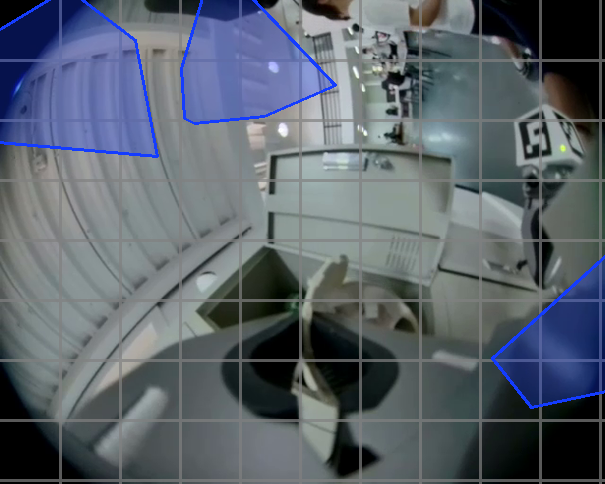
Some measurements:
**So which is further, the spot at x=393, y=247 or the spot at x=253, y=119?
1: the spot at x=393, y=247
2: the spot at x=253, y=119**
2: the spot at x=253, y=119

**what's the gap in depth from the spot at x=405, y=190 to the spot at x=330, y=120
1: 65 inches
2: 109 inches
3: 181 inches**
3: 181 inches

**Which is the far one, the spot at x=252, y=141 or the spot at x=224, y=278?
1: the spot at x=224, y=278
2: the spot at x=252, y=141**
2: the spot at x=252, y=141

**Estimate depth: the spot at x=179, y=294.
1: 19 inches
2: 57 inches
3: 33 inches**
3: 33 inches

